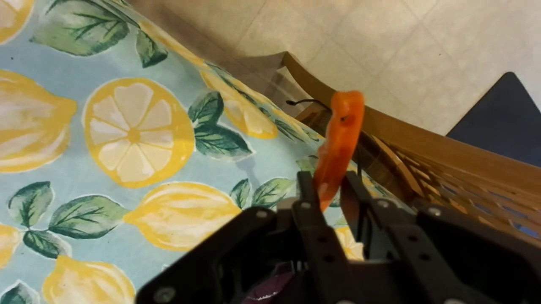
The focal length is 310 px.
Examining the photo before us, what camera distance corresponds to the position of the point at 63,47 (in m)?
0.187

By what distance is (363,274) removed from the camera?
91 millimetres

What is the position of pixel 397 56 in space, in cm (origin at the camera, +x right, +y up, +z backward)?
(43.3, 34.0, -107.6)

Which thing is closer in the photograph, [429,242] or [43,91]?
[429,242]

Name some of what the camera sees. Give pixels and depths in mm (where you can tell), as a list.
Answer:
- lemon-print tablecloth (165,143): 229 mm
- purple packet (271,287)
- slim orange strip (344,122): 147 mm
- wooden chair (406,130): 430 mm

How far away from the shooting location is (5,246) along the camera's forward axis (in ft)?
0.771

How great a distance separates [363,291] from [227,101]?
0.181 metres

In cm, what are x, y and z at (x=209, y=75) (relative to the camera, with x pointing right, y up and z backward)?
(-4.9, 6.0, -23.7)

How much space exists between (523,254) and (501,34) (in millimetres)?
1379

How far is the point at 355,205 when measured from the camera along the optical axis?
14.4cm

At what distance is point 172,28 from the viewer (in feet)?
2.902

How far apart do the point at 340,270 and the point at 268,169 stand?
0.180 metres

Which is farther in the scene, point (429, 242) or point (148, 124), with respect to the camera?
point (148, 124)

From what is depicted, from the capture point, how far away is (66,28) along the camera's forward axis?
0.603ft

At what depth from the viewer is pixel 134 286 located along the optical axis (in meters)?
0.282

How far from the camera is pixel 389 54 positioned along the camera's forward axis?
1.068 metres

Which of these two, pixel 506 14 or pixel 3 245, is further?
pixel 506 14

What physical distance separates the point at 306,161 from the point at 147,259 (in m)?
0.164
